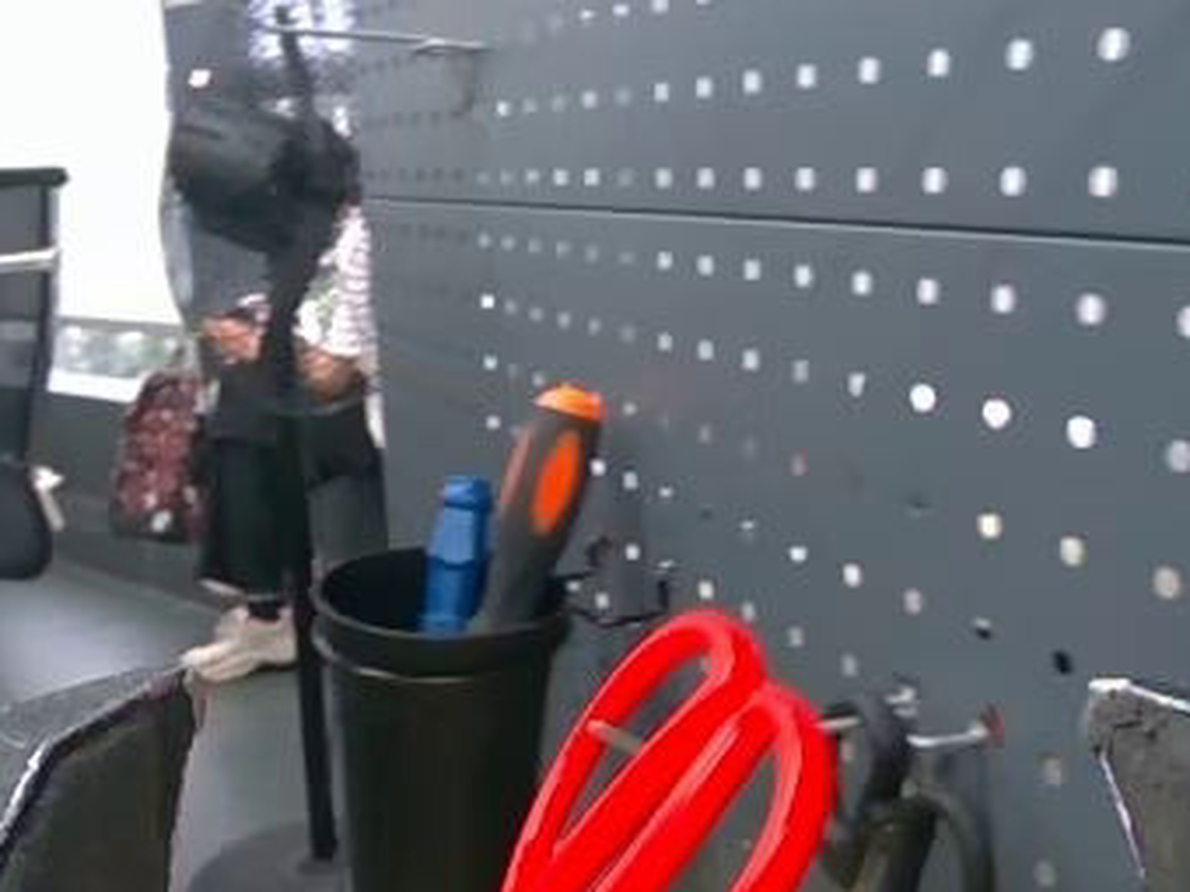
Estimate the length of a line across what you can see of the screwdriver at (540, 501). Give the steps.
True size: about 7.9 cm
Edges: (506, 629), (570, 389)
Size in pixels = sqrt((570 - 506)^2 + (629 - 389)^2) = 248 px
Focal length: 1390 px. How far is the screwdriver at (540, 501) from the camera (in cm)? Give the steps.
Depth = focal length * true size / size in pixels = 1390 * 7.9 / 248 = 44.3 cm
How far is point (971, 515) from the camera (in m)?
0.304
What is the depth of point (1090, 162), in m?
0.260
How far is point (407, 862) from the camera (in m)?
0.455
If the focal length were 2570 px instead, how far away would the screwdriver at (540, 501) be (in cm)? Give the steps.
Depth = focal length * true size / size in pixels = 2570 * 7.9 / 248 = 81.9 cm
